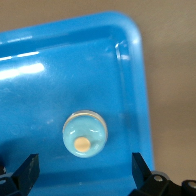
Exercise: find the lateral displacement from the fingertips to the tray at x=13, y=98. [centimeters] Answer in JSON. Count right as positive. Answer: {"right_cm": -11}
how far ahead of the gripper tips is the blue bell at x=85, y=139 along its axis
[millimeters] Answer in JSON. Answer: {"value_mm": 43}
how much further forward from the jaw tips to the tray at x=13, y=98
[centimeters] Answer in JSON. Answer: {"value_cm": 8}
